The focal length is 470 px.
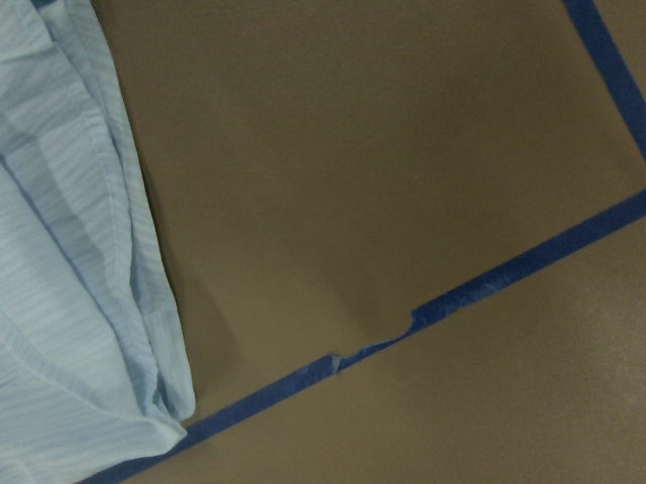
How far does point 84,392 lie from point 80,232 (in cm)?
8.3

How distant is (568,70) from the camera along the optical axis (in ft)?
0.615

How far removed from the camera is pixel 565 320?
203 mm

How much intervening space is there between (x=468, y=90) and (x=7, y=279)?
0.239 m

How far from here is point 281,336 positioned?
221mm

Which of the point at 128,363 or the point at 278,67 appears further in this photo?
the point at 128,363

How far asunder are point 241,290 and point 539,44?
6.52 inches

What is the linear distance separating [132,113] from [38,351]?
132 millimetres

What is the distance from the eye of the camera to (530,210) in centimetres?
19.8

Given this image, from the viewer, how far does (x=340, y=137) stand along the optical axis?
20.4 centimetres

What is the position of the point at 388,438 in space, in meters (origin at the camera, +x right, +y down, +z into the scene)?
(0.030, 0.094, 0.222)

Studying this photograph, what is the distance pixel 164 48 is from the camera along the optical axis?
0.208 m

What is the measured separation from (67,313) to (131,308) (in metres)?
0.035

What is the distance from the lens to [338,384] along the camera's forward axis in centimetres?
22.1

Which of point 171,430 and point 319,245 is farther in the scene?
point 171,430

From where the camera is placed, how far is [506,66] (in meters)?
0.191

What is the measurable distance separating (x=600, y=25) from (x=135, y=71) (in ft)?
0.644

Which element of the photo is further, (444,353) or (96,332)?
(96,332)

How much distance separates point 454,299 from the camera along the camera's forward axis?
208mm

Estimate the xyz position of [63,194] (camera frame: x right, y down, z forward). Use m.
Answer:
(-0.126, -0.022, 0.224)

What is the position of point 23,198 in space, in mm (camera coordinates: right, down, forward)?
(-147, -21, 228)
